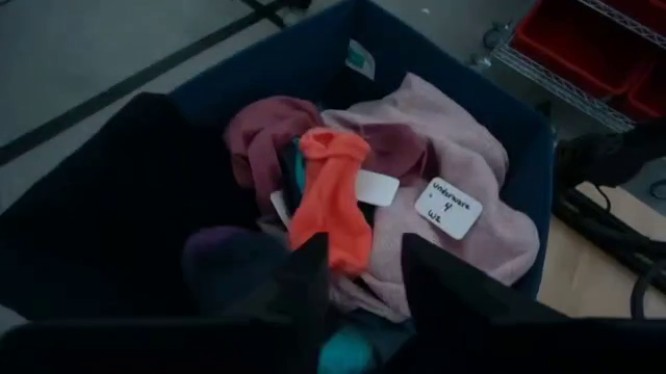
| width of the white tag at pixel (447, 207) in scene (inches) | 2 |
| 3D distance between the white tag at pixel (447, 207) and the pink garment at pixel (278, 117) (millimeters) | 158 |
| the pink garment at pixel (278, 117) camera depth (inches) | 11 |
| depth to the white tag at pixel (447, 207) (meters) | 0.27 |
